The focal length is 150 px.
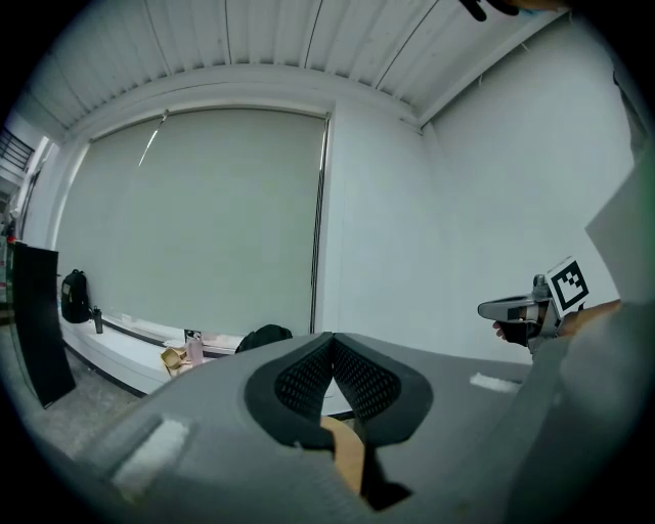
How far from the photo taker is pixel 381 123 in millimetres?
1127

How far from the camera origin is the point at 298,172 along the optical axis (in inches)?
42.43

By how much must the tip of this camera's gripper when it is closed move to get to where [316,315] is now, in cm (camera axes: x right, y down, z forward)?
(-9.4, 31.0, 86.1)

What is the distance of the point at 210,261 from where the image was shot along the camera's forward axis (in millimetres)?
870

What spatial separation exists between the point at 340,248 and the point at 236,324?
32.91 inches

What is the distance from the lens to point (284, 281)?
1.001 m

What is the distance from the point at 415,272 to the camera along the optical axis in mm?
1047

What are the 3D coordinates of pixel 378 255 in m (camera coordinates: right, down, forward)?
(0.309, -0.030, 0.969)

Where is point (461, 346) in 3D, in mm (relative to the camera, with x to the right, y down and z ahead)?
(1032, 683, 909)

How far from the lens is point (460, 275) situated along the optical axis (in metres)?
1.013

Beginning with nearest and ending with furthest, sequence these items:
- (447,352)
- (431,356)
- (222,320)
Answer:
(431,356), (222,320), (447,352)

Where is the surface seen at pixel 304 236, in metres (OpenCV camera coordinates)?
(-0.178, -0.161, 1.063)

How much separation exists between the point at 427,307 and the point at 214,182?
184.8cm

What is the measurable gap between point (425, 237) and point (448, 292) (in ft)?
1.721

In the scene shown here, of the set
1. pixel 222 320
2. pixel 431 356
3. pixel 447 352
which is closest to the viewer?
pixel 431 356

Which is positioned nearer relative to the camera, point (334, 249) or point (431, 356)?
point (431, 356)

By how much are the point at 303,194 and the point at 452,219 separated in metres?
1.235

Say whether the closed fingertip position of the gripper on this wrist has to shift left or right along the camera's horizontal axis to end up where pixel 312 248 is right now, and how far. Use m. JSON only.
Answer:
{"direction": "left", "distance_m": 0.129}

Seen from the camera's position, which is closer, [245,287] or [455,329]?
[245,287]

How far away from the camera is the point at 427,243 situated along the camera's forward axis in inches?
43.73

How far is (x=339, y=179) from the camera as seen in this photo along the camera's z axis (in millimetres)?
940

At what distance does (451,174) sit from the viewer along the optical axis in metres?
1.063

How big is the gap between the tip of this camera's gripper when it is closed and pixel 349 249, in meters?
0.824

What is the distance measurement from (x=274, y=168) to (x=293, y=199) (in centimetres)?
29.2

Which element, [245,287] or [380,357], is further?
[245,287]

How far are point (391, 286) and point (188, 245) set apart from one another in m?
1.392

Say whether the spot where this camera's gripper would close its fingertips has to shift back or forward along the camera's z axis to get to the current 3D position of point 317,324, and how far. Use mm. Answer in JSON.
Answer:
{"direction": "forward", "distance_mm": 826}
